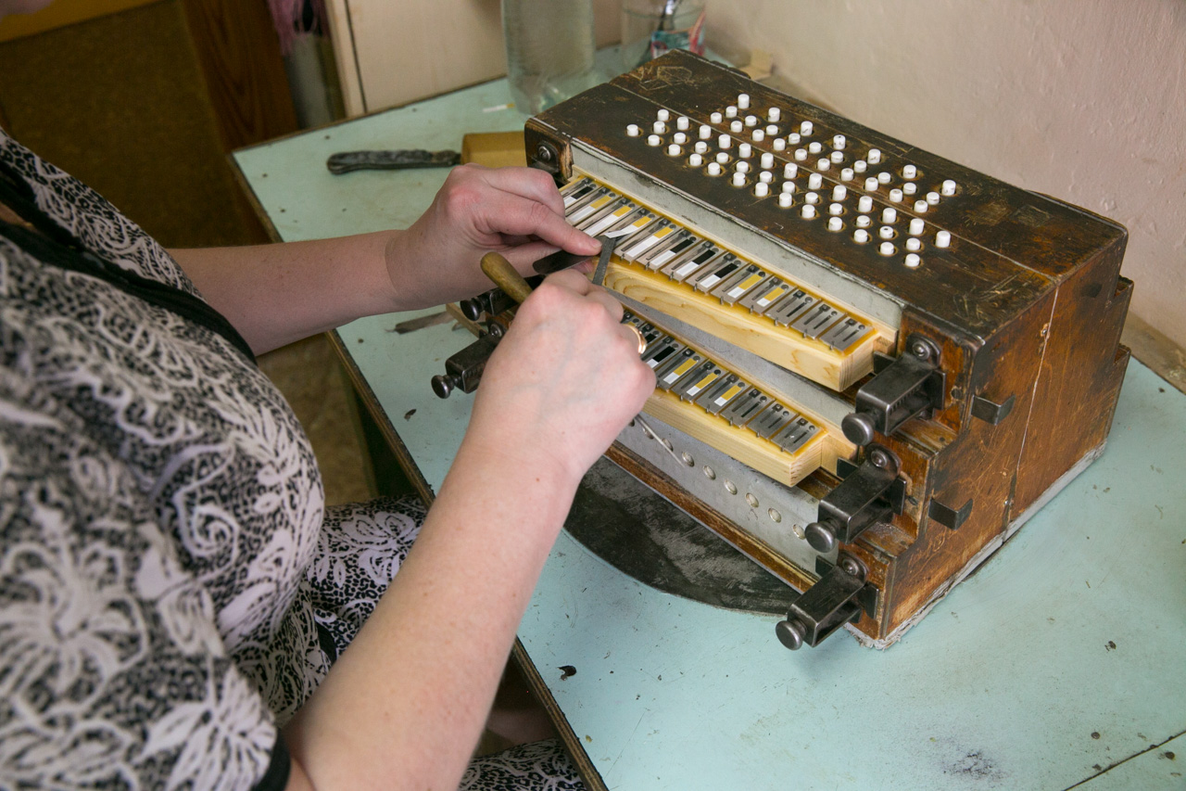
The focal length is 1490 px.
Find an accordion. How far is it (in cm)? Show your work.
Position in the image: (839, 337)
Endpoints: (583, 94), (1033, 512)
Size in the image = √((1033 − 583)² + (512 − 94)²) = 614 px
Real size ≈ 37.1 cm
Depth = focal length × real size ÷ size in the image = 1490 × 37.1 ÷ 614 = 90.0 cm
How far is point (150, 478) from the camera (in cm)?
69.4
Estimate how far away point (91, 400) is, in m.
0.67
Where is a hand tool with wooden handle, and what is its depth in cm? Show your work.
Position in the image: (524, 290)
Endpoints: (482, 265), (645, 339)
Size in the image = √((645 − 482)² + (339 − 265)²) = 179 px
Real size ≈ 10.7 cm
Depth = focal length × real size ÷ size in the image = 1490 × 10.7 ÷ 179 = 89.1 cm
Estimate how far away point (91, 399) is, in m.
0.67
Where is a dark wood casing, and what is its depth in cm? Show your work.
Position in the image: (962, 299)
Endpoints: (644, 67), (1076, 470)
Size in the image = √((1076 − 644)² + (470 − 67)²) = 591 px
Real size ≈ 34.9 cm
Depth = focal length × real size ÷ size in the image = 1490 × 34.9 ÷ 591 = 88.0 cm
